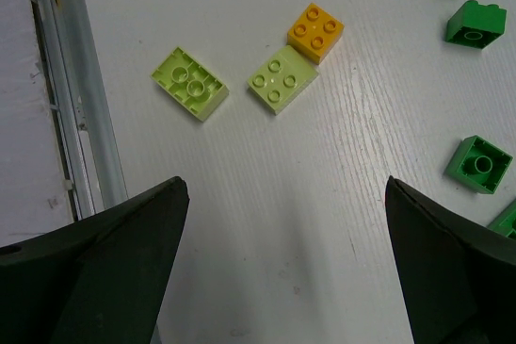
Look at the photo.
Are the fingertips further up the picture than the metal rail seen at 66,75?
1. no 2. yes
1
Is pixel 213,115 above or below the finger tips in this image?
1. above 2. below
1
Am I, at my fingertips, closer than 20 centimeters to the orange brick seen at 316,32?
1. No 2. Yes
2
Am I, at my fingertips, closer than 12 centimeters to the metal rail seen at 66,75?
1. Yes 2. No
2
